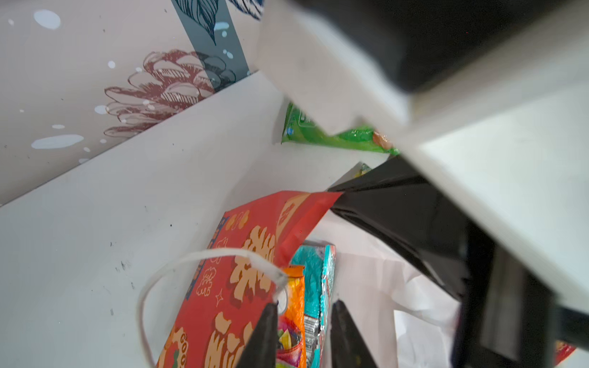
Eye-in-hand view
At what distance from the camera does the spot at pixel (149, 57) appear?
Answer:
around 416 mm
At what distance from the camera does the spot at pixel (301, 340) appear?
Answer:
around 263 mm
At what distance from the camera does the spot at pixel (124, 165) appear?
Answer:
around 465 mm
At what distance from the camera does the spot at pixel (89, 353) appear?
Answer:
around 359 mm
